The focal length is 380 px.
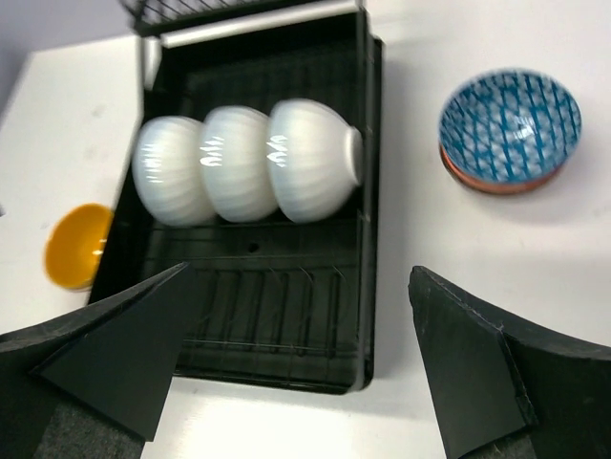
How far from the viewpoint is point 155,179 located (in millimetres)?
360

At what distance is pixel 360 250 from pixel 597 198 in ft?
0.849

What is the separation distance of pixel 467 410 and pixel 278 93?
18.78 inches

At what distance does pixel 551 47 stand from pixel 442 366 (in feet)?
1.630

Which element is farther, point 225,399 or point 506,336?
point 225,399

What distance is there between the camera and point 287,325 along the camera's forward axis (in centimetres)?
40.0

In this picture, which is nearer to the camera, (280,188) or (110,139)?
(280,188)

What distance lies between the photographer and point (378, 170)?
0.404 metres

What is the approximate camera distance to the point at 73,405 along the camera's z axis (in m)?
0.077

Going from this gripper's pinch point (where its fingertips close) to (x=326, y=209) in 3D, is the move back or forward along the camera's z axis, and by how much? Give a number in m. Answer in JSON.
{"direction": "forward", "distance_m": 0.204}

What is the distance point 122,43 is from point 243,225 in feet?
1.668

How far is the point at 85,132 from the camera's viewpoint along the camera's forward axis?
2.128 ft

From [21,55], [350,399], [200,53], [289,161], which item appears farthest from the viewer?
[21,55]

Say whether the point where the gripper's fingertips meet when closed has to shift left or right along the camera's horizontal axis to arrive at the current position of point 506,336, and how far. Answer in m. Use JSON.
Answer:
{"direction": "right", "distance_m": 0.046}

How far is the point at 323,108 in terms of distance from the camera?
34.3 cm

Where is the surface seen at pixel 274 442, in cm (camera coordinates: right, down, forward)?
(-4.0, 22.2, 38.8)

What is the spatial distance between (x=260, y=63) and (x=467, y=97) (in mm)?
289

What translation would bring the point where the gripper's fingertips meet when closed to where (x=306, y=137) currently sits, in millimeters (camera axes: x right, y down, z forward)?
(0, -96, 173)

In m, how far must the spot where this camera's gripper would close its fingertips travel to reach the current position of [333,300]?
0.254

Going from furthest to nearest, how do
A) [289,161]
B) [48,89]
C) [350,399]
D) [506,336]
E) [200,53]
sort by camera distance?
[48,89]
[200,53]
[350,399]
[289,161]
[506,336]

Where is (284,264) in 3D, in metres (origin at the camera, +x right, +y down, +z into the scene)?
(-0.033, 0.041, 0.427)

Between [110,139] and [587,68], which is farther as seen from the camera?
[110,139]

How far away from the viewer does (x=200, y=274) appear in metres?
0.452

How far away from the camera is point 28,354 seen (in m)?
0.065

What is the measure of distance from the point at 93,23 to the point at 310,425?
774 millimetres

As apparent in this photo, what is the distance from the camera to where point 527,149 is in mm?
374

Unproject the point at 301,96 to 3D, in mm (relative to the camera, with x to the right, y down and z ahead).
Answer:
(-15, -173, 493)
